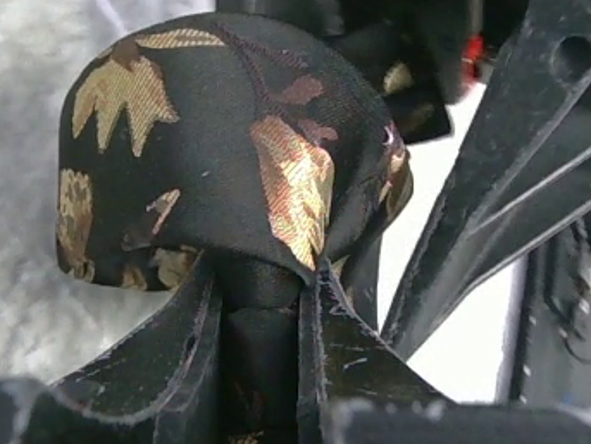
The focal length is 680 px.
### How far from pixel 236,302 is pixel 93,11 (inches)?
Approx. 6.5 in.

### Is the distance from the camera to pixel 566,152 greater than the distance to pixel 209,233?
Yes.

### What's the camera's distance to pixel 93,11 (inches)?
Approx. 9.4 in.

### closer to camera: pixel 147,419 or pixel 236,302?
Pixel 147,419.

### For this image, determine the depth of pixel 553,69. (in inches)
Approx. 4.8 in.

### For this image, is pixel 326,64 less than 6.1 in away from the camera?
Yes.

